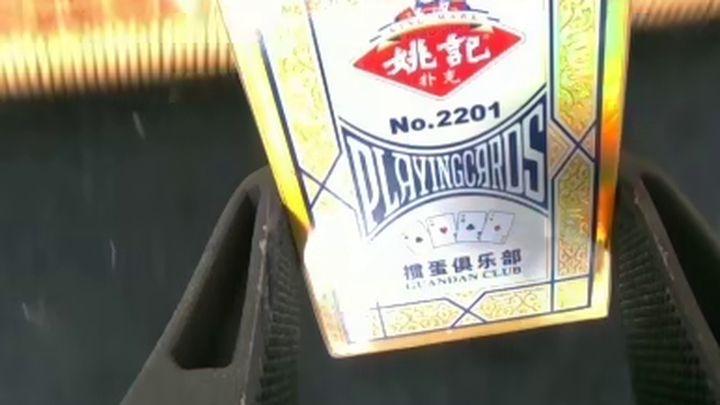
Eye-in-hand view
Query: what depth is the flat cream box at (448, 88) at
Result: about 91 millimeters
Query: Give me the depth of the point at (152, 144).
Result: about 229 millimeters
Query: How far away from the viewer does the point at (541, 260) sit?
Result: about 112 millimeters
Query: What's the camera depth reading for the point at (135, 34)?
Result: about 155 millimeters
Query: Which is the closer of the two, the point at (226, 361) or the point at (452, 379)?
Result: the point at (226, 361)
Query: Camera distance of the point at (388, 122)?
Result: about 94 millimeters
Query: If I drew a straight line from the flat cream box at (448, 88) to the point at (556, 349), how long would it be?
Result: about 196 millimeters
Query: The point at (452, 379) is how far from the point at (388, 122)?
Result: about 188 millimeters
